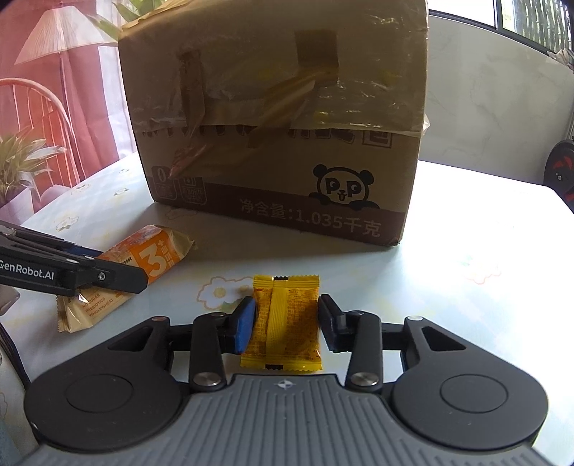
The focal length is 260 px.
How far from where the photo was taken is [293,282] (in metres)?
0.146

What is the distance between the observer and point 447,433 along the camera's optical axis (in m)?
0.034

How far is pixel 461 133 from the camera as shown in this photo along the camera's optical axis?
1.177 m

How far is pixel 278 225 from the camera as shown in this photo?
0.250m

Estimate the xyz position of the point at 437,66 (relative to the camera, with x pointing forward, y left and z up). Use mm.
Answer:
(1010, -787, 882)

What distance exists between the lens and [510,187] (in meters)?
0.302

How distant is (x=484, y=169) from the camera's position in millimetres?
1240

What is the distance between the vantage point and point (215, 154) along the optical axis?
0.665 ft

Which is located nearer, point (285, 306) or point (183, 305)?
point (285, 306)

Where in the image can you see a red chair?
(40, 118)

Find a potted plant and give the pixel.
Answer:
(18,161)

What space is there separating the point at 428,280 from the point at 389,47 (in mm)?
165

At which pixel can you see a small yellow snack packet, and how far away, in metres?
(283,323), 0.130 metres

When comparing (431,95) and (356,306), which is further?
(431,95)

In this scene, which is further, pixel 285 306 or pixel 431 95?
pixel 431 95

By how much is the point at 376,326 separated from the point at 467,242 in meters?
0.189

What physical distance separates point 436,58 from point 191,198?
1429mm

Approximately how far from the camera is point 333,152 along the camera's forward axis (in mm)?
187

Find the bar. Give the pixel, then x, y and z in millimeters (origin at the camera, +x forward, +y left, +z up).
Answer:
[144,257], at (180, 105, -16)

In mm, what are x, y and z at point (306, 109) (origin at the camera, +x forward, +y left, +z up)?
(168, -14, 87)

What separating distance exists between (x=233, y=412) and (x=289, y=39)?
0.195 metres
